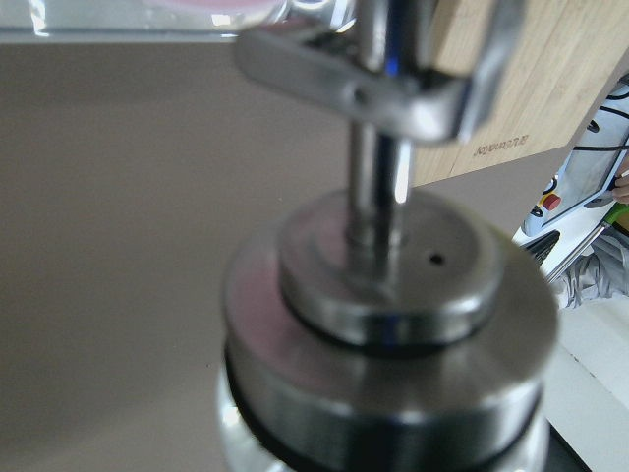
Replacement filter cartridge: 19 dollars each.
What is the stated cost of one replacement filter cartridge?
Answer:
19 dollars
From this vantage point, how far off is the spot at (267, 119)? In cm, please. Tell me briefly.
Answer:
Close to 26.9 cm.
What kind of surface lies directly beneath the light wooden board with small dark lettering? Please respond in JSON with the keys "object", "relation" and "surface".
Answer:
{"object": "light wooden board", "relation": "on", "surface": "plain grey-brown surface"}
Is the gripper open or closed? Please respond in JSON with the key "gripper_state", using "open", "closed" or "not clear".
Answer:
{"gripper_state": "not clear"}
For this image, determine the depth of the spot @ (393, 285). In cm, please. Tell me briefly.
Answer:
12.0 cm from the camera.
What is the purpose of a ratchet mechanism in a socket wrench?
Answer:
It allows the fastener to be turned in one direction while the handle swings back freely in the other.
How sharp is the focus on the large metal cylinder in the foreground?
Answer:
Blurry and out of focus
